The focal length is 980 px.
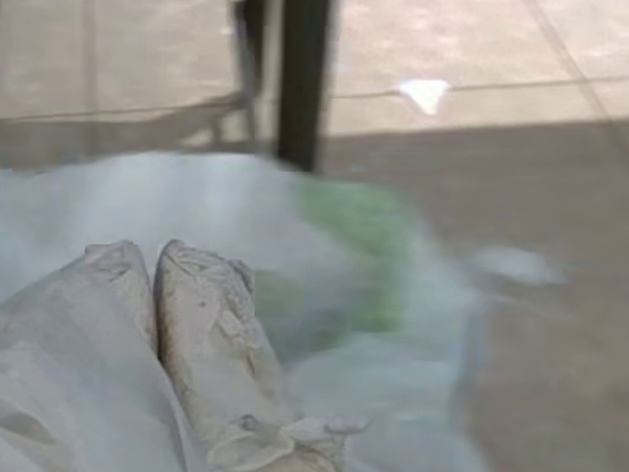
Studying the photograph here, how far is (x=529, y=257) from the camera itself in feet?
3.604

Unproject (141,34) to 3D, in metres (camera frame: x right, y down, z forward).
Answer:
(-0.241, -0.280, 1.375)

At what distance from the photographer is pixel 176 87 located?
1.284 metres

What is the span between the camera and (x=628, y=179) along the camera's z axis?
1.216m

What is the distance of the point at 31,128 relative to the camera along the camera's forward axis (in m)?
1.200

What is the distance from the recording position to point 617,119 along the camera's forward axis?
130.4 cm

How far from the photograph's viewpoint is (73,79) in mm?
1281

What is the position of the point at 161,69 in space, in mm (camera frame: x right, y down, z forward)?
(-205, -221, 1318)

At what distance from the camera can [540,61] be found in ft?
4.545

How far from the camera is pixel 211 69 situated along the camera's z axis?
132.6 centimetres

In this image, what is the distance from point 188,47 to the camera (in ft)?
4.468

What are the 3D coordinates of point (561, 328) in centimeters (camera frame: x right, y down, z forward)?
(22.9, 9.2, 102.7)
